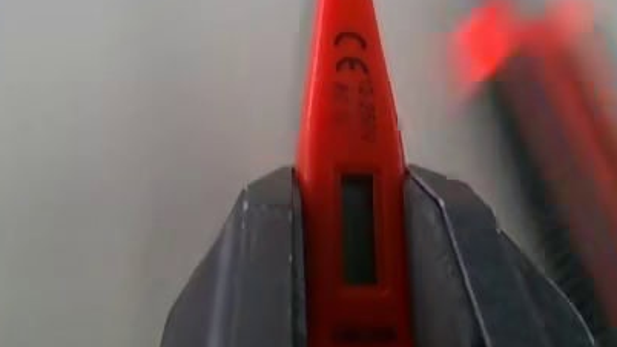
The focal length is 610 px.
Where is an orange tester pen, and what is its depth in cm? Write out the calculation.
Location: (348, 139)
Opposite edges: (300, 182), (403, 179)
Size in pixels = sqrt((403 - 300)^2 + (182 - 179)^2) = 103 px
Real size ≈ 1.5 cm
Distance = focal length * real size / size in pixels = 610 * 1.5 / 103 = 8.9 cm
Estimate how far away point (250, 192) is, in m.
0.09
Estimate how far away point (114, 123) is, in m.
0.10
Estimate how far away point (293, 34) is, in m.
0.11
